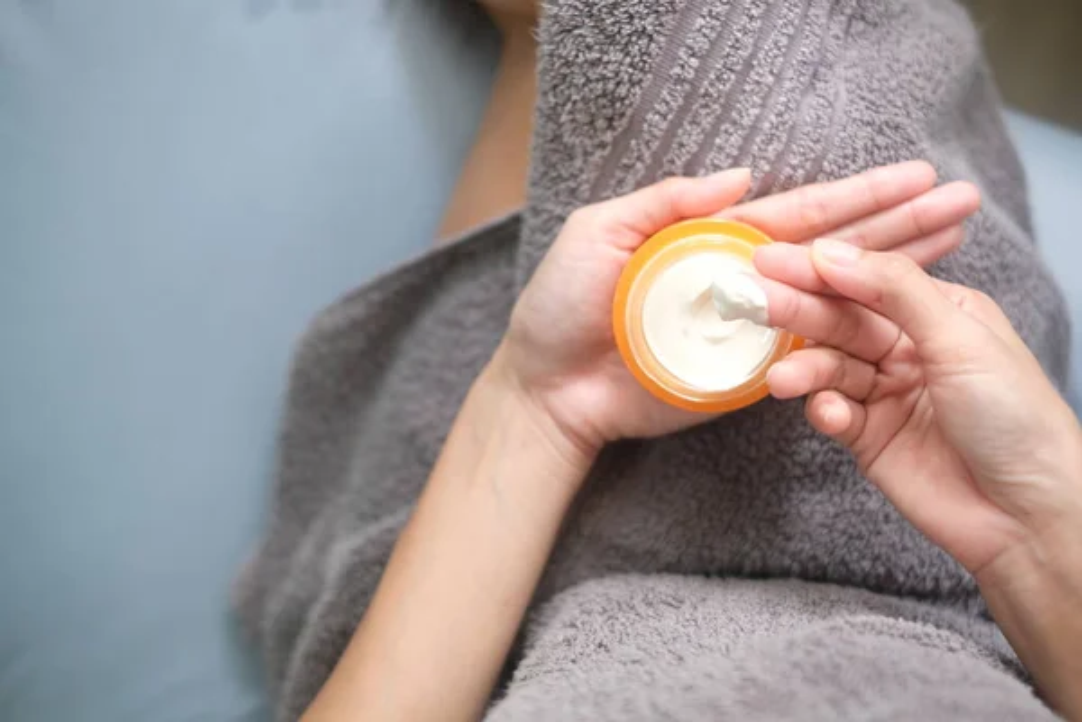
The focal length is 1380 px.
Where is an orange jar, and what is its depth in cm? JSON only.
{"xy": [691, 322], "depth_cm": 47.0}
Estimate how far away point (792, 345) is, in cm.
47.7
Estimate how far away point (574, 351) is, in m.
0.510
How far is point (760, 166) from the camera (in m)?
0.498
